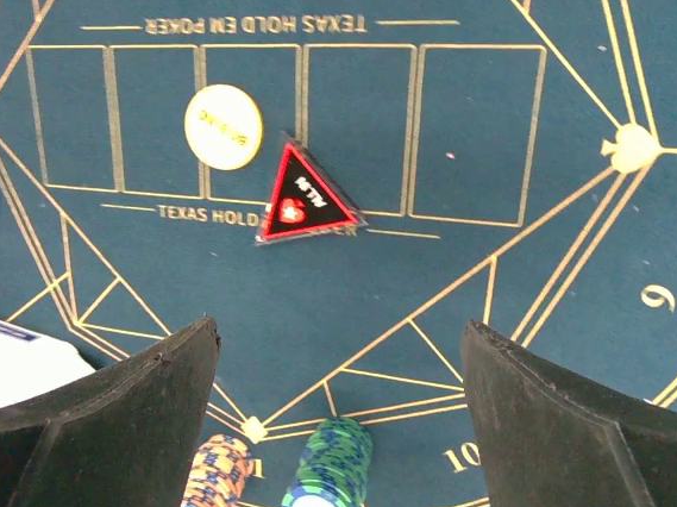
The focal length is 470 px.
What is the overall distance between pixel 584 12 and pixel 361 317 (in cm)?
19.4

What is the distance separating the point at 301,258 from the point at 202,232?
2.68 inches

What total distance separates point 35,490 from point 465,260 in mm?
231

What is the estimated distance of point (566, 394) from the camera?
85mm

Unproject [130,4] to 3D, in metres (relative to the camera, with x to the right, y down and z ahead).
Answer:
(-0.123, -0.147, 0.277)

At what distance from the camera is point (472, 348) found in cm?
13.3

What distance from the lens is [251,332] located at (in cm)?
30.9

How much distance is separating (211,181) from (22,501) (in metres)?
0.247

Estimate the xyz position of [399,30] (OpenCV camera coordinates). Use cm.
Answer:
(3.1, -11.5, 24.2)

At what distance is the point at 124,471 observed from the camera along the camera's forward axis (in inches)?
3.35

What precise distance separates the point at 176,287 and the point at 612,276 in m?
0.264

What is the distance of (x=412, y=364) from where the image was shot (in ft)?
0.932

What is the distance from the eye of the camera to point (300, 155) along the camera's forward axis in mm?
265

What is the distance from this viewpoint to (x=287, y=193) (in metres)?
0.272

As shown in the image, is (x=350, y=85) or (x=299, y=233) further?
(x=299, y=233)

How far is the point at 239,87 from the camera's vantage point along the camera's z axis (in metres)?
0.271

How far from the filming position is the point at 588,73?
224 millimetres

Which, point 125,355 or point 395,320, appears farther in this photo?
point 125,355

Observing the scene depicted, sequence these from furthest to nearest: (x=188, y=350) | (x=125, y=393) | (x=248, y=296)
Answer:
(x=248, y=296) → (x=188, y=350) → (x=125, y=393)

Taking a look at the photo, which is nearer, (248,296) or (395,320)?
(395,320)

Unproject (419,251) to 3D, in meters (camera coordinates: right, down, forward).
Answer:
(0.046, -0.001, 0.266)

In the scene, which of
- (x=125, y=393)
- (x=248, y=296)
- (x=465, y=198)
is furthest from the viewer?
(x=248, y=296)

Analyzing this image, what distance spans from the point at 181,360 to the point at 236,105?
194 millimetres
